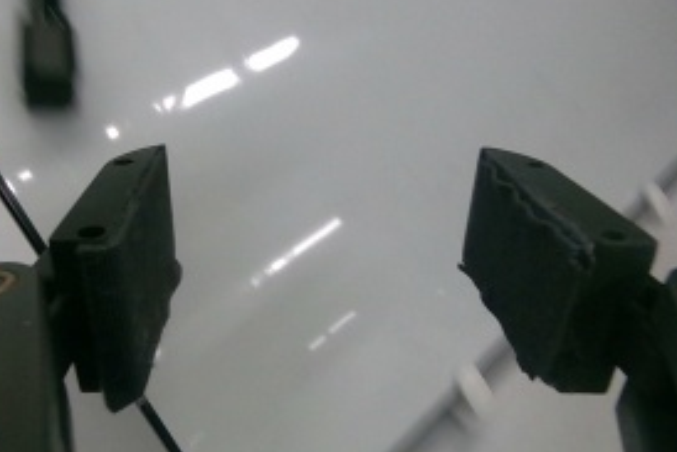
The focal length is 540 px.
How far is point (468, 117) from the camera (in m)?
0.242
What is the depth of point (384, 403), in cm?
21.3
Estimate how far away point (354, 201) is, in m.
0.211
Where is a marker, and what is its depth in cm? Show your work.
Position in the image: (45, 35)
Edge pixels: (23, 30), (70, 28)
Size in the image = sqrt((70 - 23)**2 + (30 - 28)**2) = 47 px
Real size ~ 1.3 cm
Distance from the camera = focal length * real size / size in the image = 540 * 1.3 / 47 = 14.9 cm
